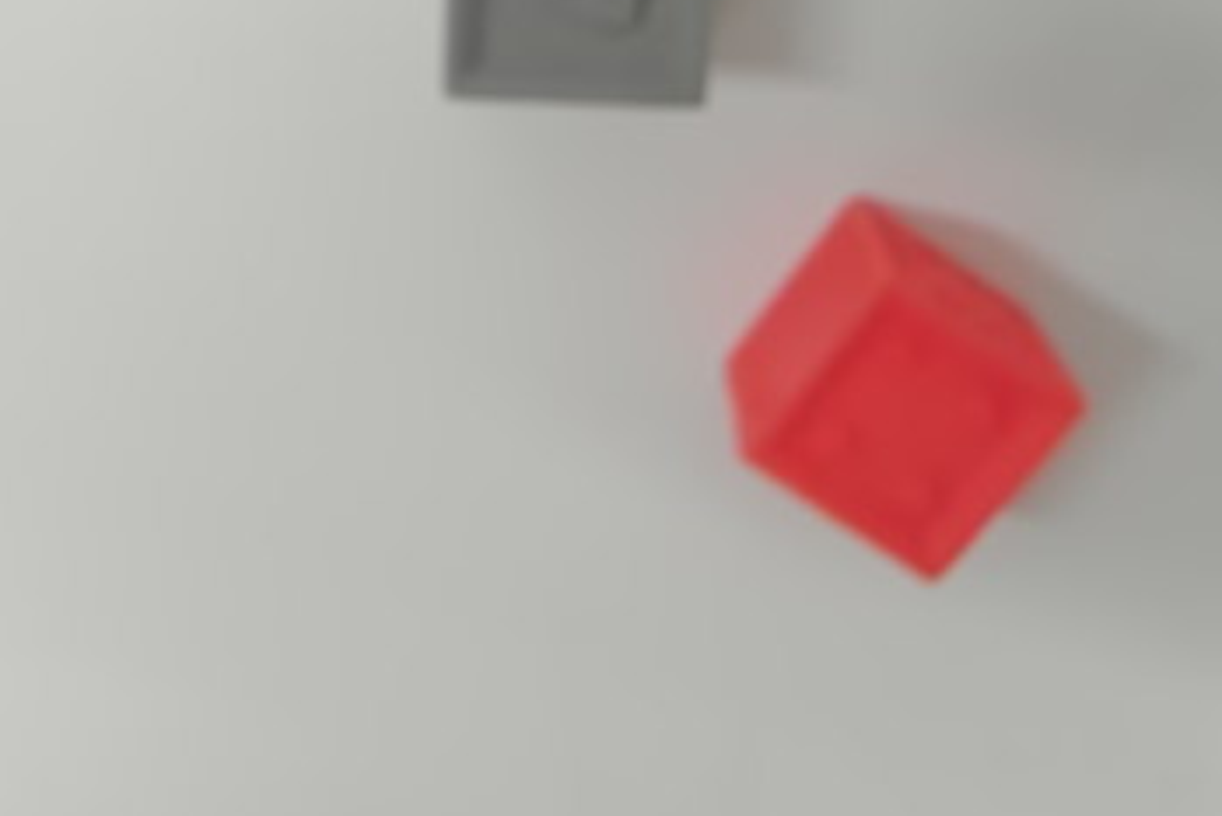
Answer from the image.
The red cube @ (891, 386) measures 70 millimeters across.
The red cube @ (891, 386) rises 56 millimeters from the table.
